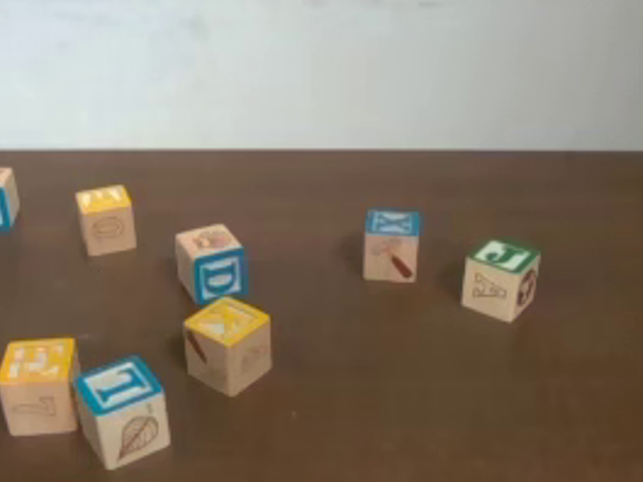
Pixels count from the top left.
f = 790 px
Is the surface at (49, 210) less than 33cm away from where the picture was taken?
Answer: No
Which one is farther, camera-wise: the surface at (286, 74) or the surface at (66, 244)?
Answer: The surface at (286, 74)
What's the depth of the surface at (140, 466) in this frame?
Answer: About 33.2cm
what depth is the surface at (485, 76) at
Answer: About 60.7cm
Which is further into the scene, the surface at (602, 108) or the surface at (366, 273)?
Answer: The surface at (602, 108)
Measure the straight-line distance from the surface at (66, 244) to the surface at (602, 108).
Answer: About 41.3cm
